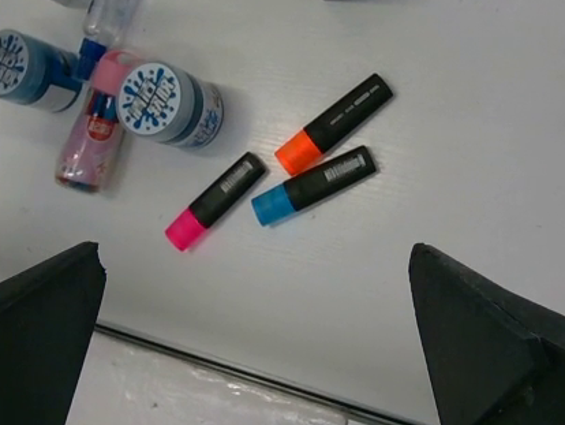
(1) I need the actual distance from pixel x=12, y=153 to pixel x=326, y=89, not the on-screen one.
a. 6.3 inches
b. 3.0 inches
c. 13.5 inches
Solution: c
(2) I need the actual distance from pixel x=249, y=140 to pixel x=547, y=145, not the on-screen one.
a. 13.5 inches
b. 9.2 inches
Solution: b
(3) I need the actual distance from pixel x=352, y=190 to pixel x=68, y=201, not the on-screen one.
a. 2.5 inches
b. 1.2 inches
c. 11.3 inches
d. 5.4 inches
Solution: c
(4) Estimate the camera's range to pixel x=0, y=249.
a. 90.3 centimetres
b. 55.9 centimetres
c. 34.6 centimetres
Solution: b
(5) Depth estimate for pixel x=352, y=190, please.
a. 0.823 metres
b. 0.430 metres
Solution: b
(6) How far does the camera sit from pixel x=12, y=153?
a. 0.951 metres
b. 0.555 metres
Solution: b
